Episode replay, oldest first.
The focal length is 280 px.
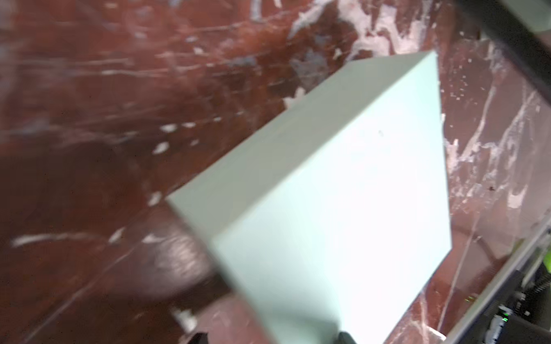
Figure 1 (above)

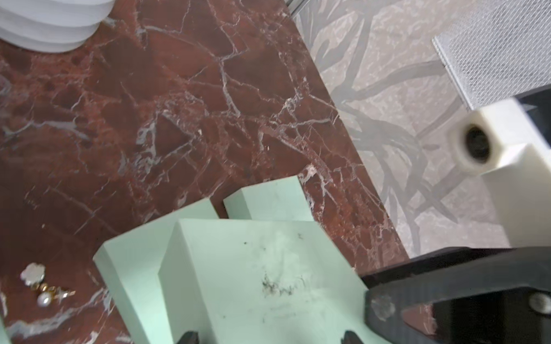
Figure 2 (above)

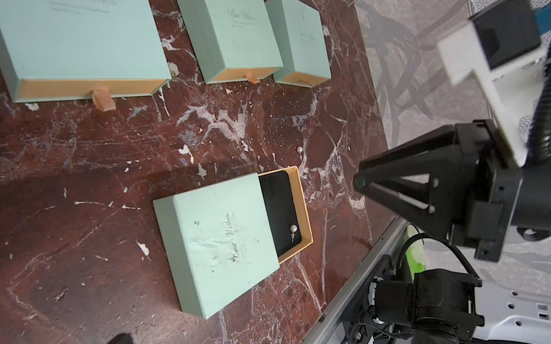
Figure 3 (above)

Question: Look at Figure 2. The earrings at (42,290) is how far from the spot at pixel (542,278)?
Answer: 10.6 inches

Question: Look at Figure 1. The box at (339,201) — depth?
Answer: 3.1 inches

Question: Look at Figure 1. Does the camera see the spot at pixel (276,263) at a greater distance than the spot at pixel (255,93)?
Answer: no

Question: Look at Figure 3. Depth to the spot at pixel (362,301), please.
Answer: 17.0 inches

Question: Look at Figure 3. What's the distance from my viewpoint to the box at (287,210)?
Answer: 12.7 inches

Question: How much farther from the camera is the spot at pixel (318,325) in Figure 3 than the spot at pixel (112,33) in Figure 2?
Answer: 2.6 inches

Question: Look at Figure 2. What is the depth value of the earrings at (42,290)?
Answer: 6.8 inches

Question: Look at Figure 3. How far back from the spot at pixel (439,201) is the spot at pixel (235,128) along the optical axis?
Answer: 4.0 inches

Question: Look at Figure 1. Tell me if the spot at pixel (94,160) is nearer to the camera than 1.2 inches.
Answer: no

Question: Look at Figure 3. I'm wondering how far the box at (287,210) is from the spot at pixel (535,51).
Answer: 9.2 inches

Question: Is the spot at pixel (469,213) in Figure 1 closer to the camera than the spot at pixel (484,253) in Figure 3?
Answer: no

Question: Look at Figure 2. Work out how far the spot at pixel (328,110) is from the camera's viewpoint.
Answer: 22.0 inches

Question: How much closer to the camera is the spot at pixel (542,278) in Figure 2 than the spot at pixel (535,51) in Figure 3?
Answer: 2.1 inches

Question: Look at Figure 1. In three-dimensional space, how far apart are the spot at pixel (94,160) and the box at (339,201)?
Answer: 2.7 inches

